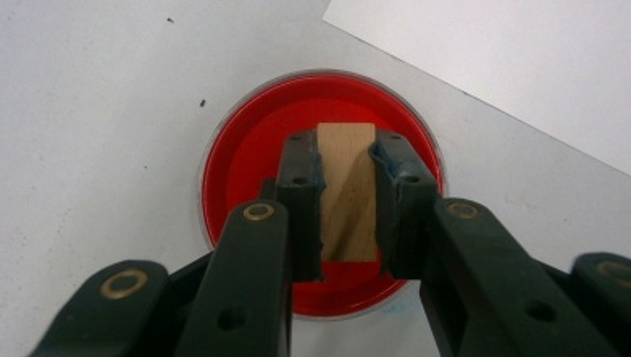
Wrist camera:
Operator: Is the small pale wooden block more in the foreground than point column 526, row 70? True or false?
Robot: true
Operator: Say the depth of point column 260, row 188. Use cm. Number only.
Robot: 10.9
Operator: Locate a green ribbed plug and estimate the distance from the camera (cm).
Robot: not visible
